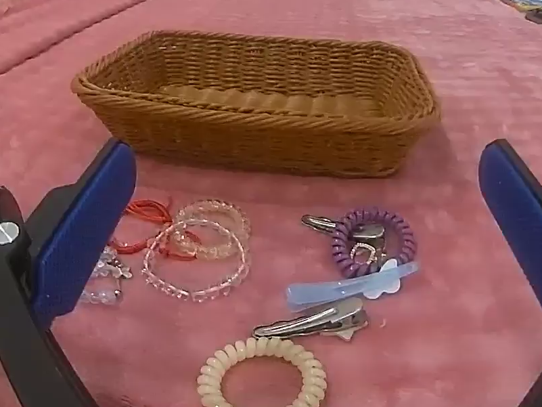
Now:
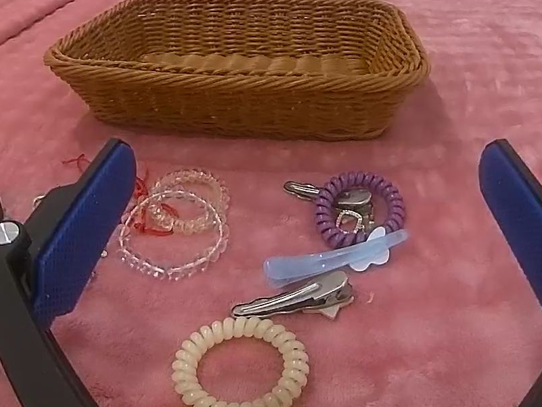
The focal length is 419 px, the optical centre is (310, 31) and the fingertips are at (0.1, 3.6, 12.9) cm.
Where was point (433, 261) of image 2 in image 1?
[441, 291]
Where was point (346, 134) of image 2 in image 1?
[360, 172]
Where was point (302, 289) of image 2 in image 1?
[320, 313]
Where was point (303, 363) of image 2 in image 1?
[321, 380]
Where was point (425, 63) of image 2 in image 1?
[437, 108]
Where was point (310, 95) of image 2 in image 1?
[329, 135]
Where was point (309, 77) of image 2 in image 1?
[330, 118]
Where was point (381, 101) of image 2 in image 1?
[395, 142]
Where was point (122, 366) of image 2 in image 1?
[152, 380]
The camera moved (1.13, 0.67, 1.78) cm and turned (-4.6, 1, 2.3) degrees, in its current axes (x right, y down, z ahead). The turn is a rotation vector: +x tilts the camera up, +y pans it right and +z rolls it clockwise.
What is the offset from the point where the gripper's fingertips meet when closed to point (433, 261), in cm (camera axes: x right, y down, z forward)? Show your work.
In image 1: (441, 291)
Lens distortion: too large to triangulate
Depth ≈ 18.4 cm
Right of the camera ≈ 6.3 cm
Down from the camera ≈ 11.8 cm
Offset = (right, down, depth) - fingertips = (6.3, 11.8, 18.4) - (0.1, 3.6, 12.9) = (6.2, 8.2, 5.5) cm
Would closing now pinch that exact spot? no
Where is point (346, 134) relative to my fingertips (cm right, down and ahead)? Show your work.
In image 1: (360, 172)
Lens distortion: too large to triangulate
Depth ≈ 28.7 cm
Right of the camera = (x - centre x) · depth / focal length = (346 - 310) · 28.7 / 419 = 2.5 cm
Down from the camera = (y - centre y) · depth / focal length = (134 - 31) · 28.7 / 419 = 7.1 cm
Offset = (right, down, depth) - fingertips = (2.5, 7.1, 28.7) - (0.1, 3.6, 12.9) = (2.4, 3.5, 15.8) cm
Would closing now pinch that exact spot? no
